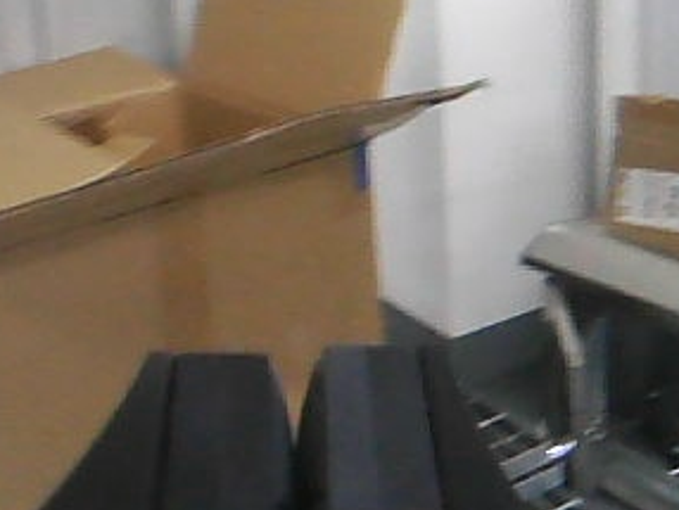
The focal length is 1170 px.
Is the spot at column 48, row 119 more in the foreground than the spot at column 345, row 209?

no

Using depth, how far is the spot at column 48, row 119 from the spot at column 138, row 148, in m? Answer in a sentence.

The distance separating the spot at column 48, row 119 and the spot at column 138, row 148 is roughly 0.12 meters.

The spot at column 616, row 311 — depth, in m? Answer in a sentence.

The z-distance from the camera to the spot at column 616, row 311 is 1.58 meters.

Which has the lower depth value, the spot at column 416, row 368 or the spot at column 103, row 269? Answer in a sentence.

Between the spot at column 416, row 368 and the spot at column 103, row 269, the one that comes first in depth is the spot at column 416, row 368.

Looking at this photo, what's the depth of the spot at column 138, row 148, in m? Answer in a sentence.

The spot at column 138, row 148 has a depth from the camera of 1.45 meters.

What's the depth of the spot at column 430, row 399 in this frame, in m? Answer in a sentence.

Relative to the camera, the spot at column 430, row 399 sits at a depth of 0.10 meters.

